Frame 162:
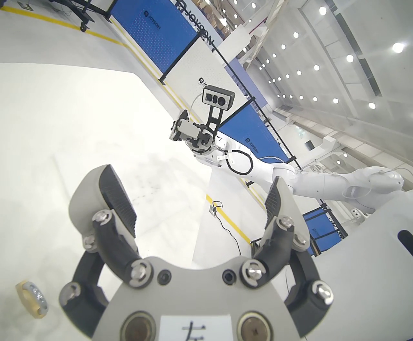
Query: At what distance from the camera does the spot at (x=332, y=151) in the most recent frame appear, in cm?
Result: 503
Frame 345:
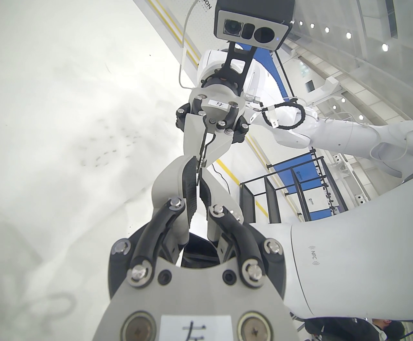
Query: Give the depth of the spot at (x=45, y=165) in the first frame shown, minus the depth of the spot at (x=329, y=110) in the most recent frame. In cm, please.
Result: -450
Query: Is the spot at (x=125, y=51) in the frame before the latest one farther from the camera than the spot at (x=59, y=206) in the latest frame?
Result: Yes.
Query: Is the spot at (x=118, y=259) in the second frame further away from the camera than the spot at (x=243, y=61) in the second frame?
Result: No.
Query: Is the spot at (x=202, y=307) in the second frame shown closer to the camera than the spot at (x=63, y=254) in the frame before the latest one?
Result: Yes.
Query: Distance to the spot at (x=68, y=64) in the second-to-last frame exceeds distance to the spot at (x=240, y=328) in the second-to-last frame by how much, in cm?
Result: 127
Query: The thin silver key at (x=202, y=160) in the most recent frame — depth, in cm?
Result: 14
